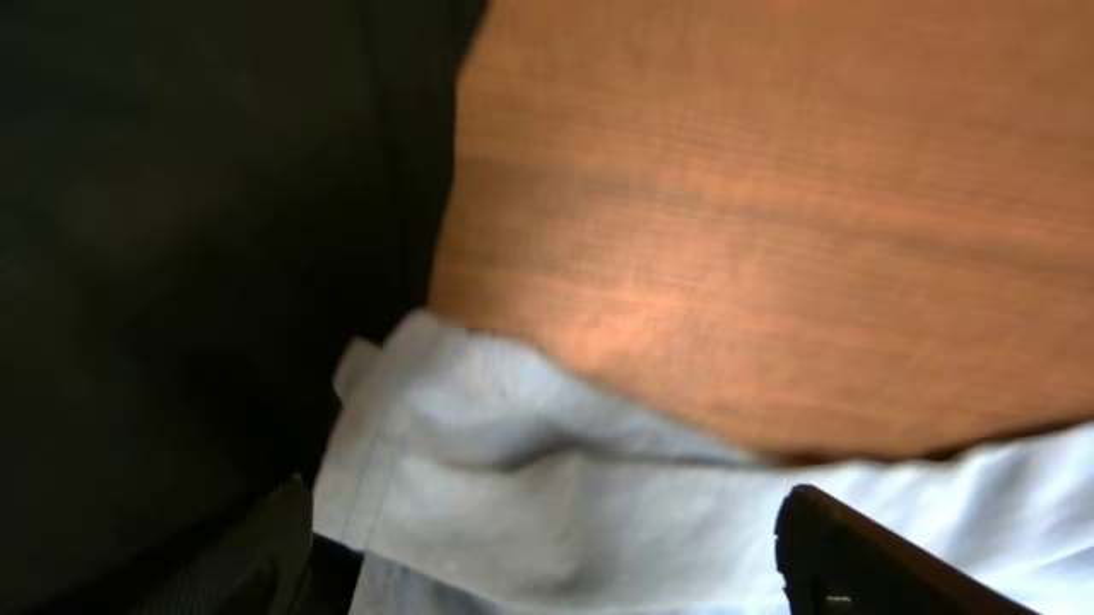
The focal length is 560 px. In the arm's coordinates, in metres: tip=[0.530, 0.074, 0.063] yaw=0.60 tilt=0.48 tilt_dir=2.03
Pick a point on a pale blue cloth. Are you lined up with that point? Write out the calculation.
Pale blue cloth: pixel (525, 497)
Where the gripper would land: (529, 436)
Gap right in the image ≈ -0.001 m
Gap up in the image ≈ -0.015 m
Image right, in the arm's axes = (cos(yaw), sin(yaw)) = (cos(0.60), sin(0.60)) = (0.825, 0.565)
Image up, in the arm's axes = (-sin(yaw), cos(yaw)) = (-0.565, 0.825)
Move = gap right * image right + gap up * image up = -0.001 * (0.825, 0.565) + (-0.015) * (-0.565, 0.825) = (0.008, -0.013) m
Target = tip + move = (0.530, 0.074) + (0.008, -0.013) = (0.538, 0.061) m
Length of the move = sqrt(0.008^2 + (-0.013)^2) = 0.015 m
Lined up (within 0.02 m)? 0.015 < 0.02, so yes
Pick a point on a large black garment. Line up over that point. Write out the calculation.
Large black garment: pixel (226, 128)
Where the gripper would land: (529, 436)
Gap right in the image ≈ -0.077 m
Gap up in the image ≈ 0.078 m
Image right, in the arm's axes = (cos(yaw), sin(yaw)) = (cos(0.60), sin(0.60)) = (0.825, 0.565)
Image up, in the arm's axes = (-sin(yaw), cos(yaw)) = (-0.565, 0.825)
Move = gap right * image right + gap up * image up = -0.077 * (0.825, 0.565) + 0.078 * (-0.565, 0.825) = (-0.108, 0.021) m
Target = tip + move = (0.530, 0.074) + (-0.108, 0.021) = (0.422, 0.095) m
Length of the move = sqrt((-0.108)^2 + 0.021^2) = 0.110 m
Already lined up (within 0.02 m)? 0.110 >= 0.02, so no
